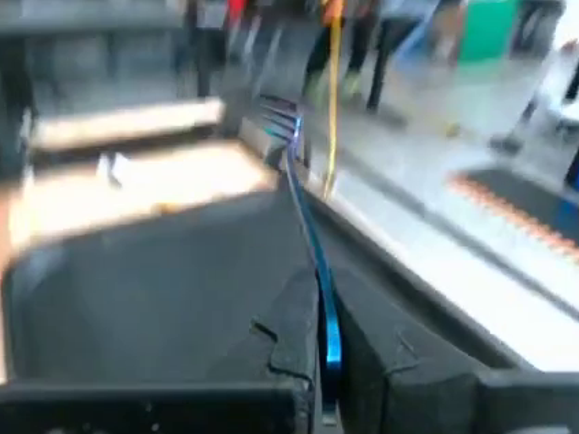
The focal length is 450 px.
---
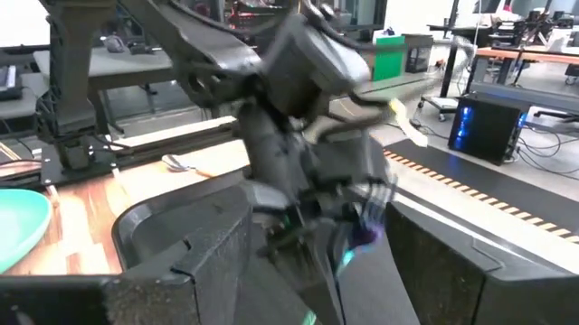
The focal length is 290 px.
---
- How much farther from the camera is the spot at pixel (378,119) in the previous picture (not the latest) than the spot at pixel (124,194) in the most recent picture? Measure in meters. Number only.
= 2.9
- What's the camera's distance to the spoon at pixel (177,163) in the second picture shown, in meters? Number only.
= 0.6
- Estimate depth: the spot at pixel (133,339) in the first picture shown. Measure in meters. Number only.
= 0.4
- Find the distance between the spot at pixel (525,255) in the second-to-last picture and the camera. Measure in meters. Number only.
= 2.0
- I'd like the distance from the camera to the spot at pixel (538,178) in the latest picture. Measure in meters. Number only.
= 2.3
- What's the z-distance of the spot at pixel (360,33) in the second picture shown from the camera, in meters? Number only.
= 5.0
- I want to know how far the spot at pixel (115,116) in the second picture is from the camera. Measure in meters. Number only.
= 3.3
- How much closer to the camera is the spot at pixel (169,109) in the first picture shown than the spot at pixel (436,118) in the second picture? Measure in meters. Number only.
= 2.7
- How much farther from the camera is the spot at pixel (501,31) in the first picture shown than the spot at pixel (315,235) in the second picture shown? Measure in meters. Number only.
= 4.5
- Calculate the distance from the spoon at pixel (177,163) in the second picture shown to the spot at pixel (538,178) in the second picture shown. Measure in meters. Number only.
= 2.7
